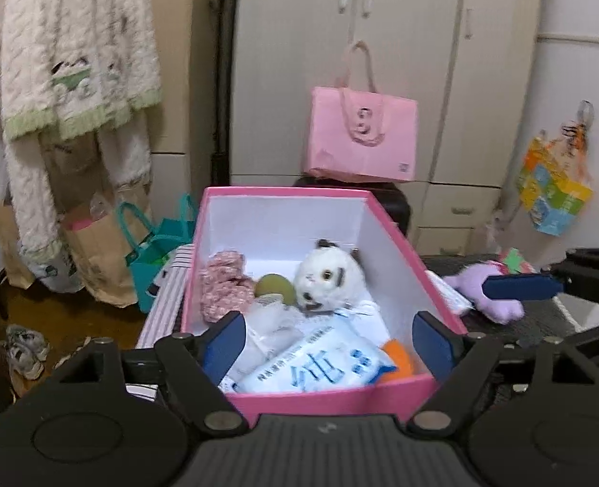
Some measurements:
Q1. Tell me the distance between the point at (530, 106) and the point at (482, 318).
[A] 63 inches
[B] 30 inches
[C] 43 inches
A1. C

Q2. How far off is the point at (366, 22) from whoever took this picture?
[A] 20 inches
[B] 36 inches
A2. B

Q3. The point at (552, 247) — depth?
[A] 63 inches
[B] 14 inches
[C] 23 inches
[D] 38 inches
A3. D

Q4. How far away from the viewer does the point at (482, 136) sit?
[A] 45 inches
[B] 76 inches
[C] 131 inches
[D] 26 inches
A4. A

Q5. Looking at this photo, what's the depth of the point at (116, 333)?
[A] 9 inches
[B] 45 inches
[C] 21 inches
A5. B

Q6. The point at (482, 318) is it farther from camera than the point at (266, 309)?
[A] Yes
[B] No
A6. A

